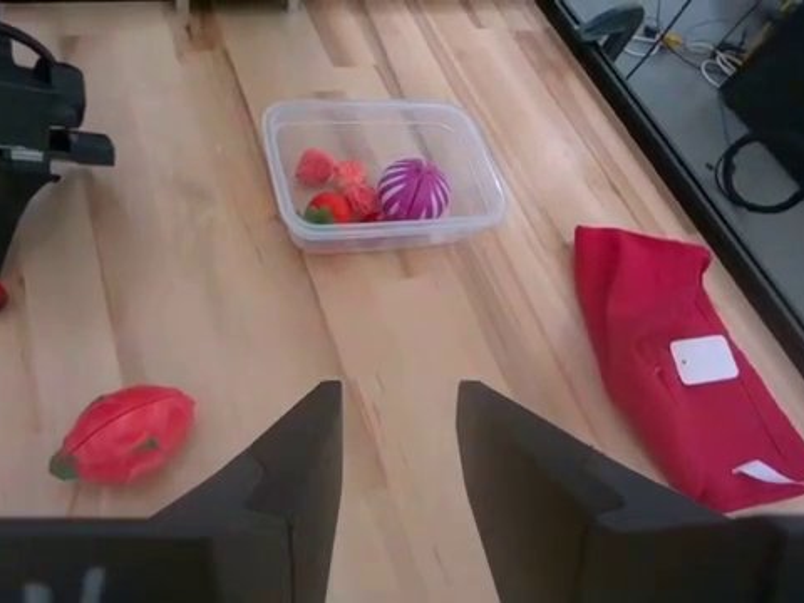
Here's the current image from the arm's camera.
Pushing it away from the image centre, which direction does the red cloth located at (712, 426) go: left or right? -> right
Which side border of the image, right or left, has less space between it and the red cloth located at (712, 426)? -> right
